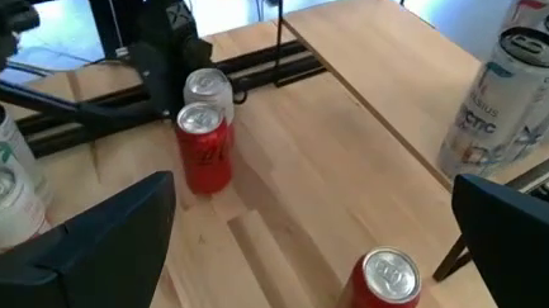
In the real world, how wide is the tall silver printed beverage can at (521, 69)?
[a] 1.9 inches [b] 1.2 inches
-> [a]
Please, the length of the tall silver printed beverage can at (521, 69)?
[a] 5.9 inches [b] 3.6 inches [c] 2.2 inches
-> [a]
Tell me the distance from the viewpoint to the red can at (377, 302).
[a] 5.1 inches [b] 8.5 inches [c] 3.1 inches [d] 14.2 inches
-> [d]
